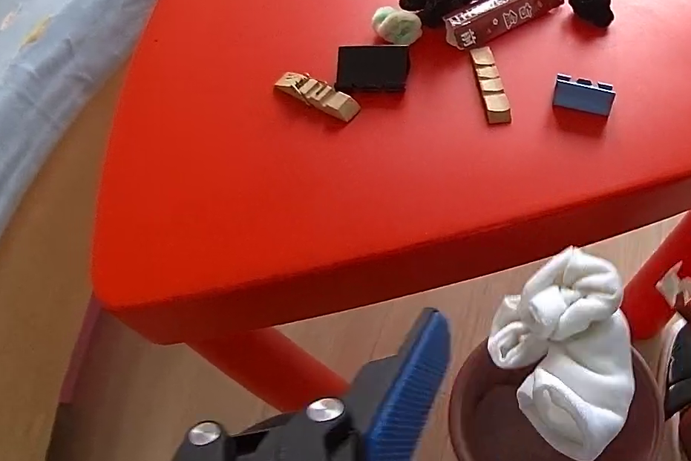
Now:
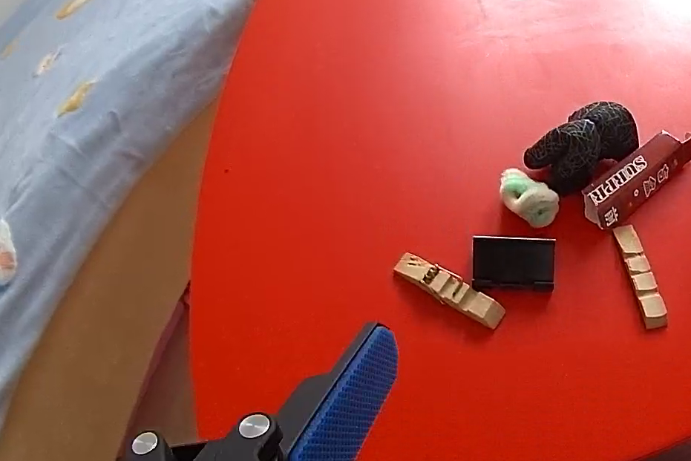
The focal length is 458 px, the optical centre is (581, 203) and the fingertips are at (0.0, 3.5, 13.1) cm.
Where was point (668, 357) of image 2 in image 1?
[509, 147]
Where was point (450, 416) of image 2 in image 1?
[297, 192]
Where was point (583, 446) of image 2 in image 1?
[411, 221]
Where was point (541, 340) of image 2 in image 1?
[389, 130]
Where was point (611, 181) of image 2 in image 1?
[472, 11]
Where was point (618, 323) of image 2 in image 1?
[464, 118]
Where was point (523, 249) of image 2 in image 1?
[378, 53]
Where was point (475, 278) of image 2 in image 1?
[337, 81]
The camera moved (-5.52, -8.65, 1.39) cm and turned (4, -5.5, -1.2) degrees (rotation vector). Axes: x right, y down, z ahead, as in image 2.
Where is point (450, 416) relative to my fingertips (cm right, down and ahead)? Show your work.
Match in image 1: (297, 192)
Lens distortion: too large to triangulate
Depth: about 17.6 cm
Right of the camera: about -5.6 cm
Down from the camera: about 9.1 cm
Offset = (right, down, depth) - fingertips = (-5.6, 9.1, 17.6) - (0.0, 3.5, 13.1) = (-5.6, 5.6, 4.5) cm
Would the fingertips close on that exact spot? no
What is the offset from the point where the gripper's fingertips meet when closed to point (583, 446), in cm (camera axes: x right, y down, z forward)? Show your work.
Match in image 1: (411, 221)
Lens distortion: too large to triangulate
Depth: about 17.8 cm
Right of the camera: about 0.1 cm
Down from the camera: about 10.5 cm
Offset = (right, down, depth) - fingertips = (0.1, 10.5, 17.8) - (0.0, 3.5, 13.1) = (0.1, 7.0, 4.7) cm
Would the fingertips close on that exact spot? no
